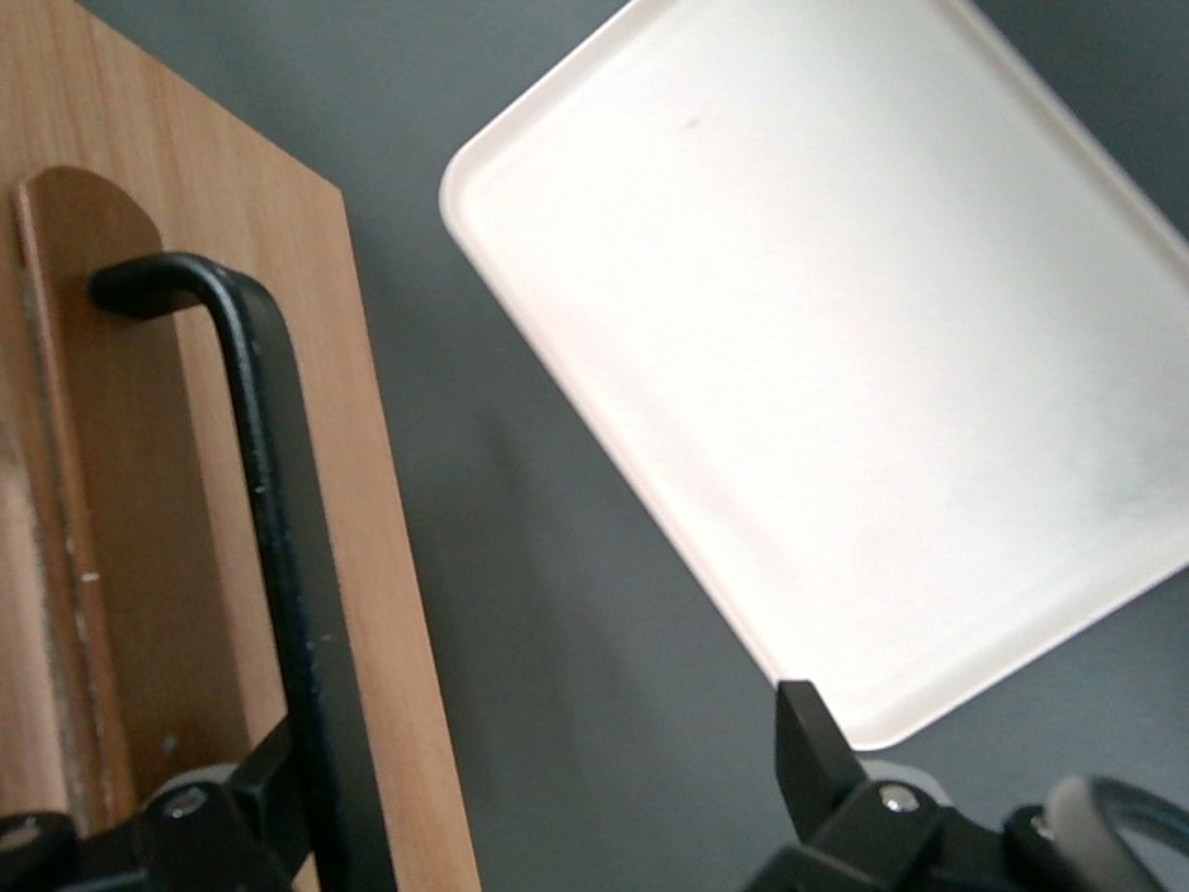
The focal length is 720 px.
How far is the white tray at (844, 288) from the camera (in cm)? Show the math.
Actual size: about 27.7 cm
Edge pixels: (631, 481), (1097, 149)
Size in pixels = sqrt((1097 - 631)^2 + (481 - 149)^2) = 572 px
Distance = focal length * actual size / size in pixels = 720 * 27.7 / 572 = 34.9 cm
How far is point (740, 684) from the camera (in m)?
0.370
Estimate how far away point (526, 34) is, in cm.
39.6
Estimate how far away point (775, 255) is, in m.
0.368
